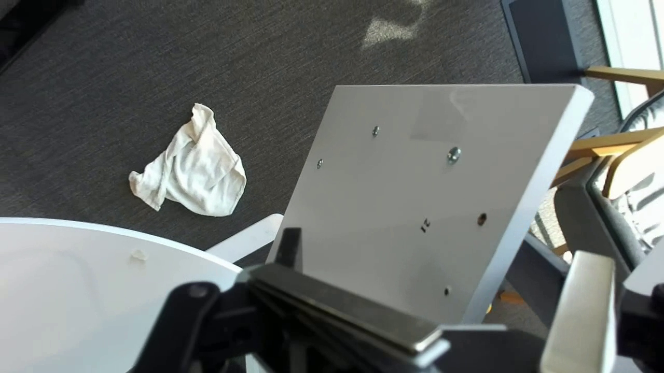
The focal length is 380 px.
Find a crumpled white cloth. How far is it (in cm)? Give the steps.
Position in the image: (194, 165)
Edges: (167, 147), (233, 209)
Size in pixels = √((233 − 167)² + (209 − 147)²) = 91 px
Real size ≈ 27.2 cm
Depth = focal length × real size ÷ size in pixels = 380 × 27.2 ÷ 91 = 113.6 cm
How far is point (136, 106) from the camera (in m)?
1.09
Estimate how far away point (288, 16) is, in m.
1.13
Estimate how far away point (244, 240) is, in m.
1.26
